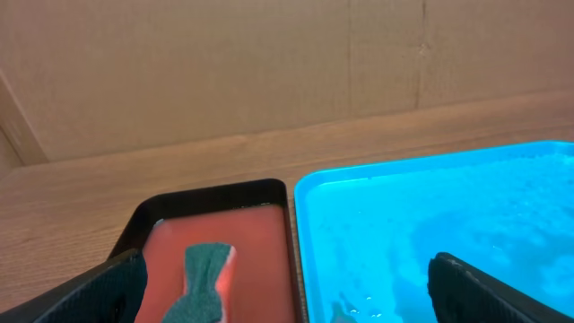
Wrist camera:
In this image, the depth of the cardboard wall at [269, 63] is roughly 0.563 metres.
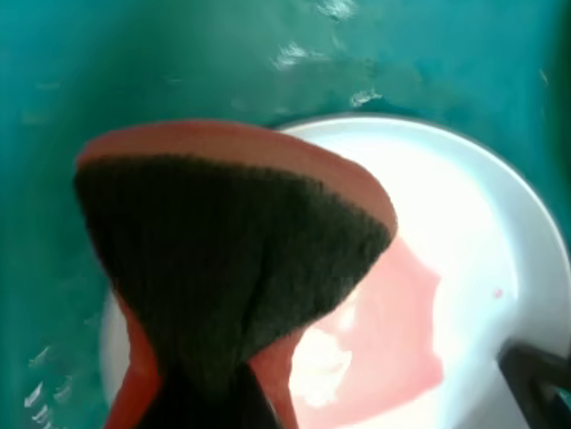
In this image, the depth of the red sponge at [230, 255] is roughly 0.104 metres.
